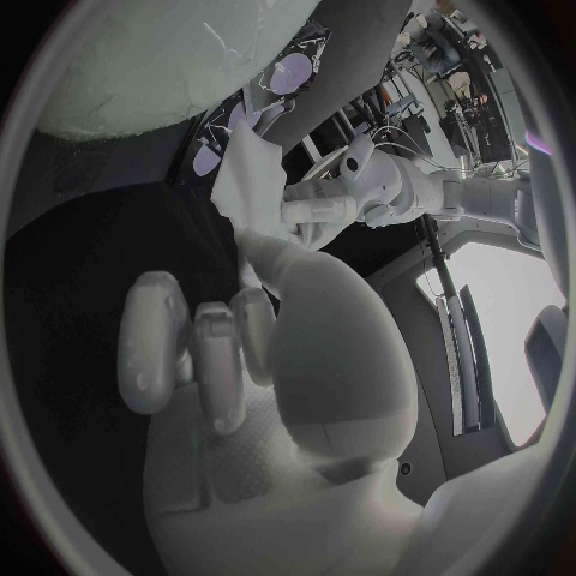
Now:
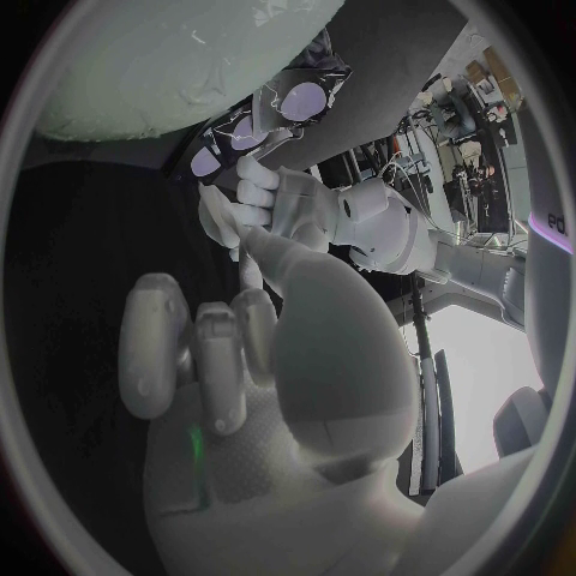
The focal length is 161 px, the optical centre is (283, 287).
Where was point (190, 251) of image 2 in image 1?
[203, 254]
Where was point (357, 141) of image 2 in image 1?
[345, 99]
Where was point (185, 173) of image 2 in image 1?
[188, 176]
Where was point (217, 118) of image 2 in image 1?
[212, 111]
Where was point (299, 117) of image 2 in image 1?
[288, 89]
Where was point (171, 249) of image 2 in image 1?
[185, 257]
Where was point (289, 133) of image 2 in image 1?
[281, 108]
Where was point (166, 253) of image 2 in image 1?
[181, 263]
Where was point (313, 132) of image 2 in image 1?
[304, 101]
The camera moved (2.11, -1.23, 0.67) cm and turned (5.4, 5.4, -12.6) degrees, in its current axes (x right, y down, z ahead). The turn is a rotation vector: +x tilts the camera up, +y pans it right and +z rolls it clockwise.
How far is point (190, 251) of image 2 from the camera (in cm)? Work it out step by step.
Match in image 1: (203, 254)
Lens distortion: too large to triangulate
Estimated depth ≈ 60.5 cm
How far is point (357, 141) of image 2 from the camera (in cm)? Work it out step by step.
Match in image 1: (345, 99)
Lens distortion: too large to triangulate
Estimated depth ≈ 43.2 cm
